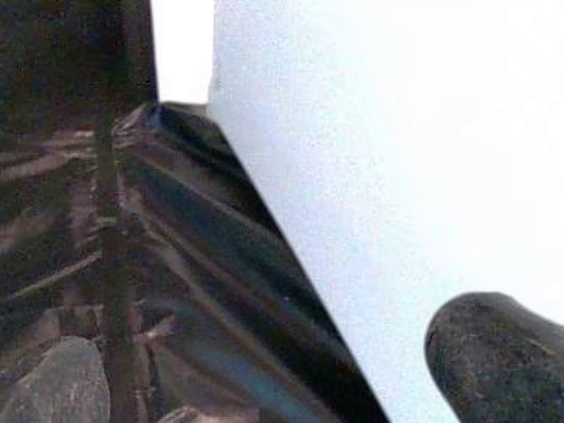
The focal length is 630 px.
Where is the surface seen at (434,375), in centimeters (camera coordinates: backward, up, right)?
(-10.5, -2.7, 2.5)

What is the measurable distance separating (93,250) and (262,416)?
0.182 meters

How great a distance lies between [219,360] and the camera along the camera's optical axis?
0.314 metres

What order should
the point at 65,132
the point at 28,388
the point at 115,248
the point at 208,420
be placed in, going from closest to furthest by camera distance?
1. the point at 28,388
2. the point at 208,420
3. the point at 115,248
4. the point at 65,132

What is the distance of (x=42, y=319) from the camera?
0.339 metres

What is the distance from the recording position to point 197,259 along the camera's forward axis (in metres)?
0.396

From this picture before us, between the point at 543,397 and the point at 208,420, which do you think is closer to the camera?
the point at 543,397

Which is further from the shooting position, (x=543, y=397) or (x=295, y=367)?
(x=295, y=367)

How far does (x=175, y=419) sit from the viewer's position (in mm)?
278

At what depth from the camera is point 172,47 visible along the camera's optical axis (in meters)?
0.702

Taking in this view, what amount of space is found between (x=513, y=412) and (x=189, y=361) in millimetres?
247

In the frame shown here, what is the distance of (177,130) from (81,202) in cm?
15.3

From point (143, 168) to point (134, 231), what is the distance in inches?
4.11

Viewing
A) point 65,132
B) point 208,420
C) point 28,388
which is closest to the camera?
point 28,388

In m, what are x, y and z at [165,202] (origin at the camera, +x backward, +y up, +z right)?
(-0.464, 0.006, -0.087)

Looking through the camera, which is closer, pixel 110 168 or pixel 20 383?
pixel 20 383

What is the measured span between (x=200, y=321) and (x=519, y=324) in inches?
10.54

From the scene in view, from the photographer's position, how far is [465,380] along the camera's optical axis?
0.309 ft

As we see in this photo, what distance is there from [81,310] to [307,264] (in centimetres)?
13.4

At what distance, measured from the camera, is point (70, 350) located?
89 mm

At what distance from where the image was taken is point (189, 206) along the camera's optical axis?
455 millimetres

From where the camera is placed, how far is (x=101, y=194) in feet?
1.565

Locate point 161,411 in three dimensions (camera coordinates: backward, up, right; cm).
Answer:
(-28.1, -9.3, -5.6)
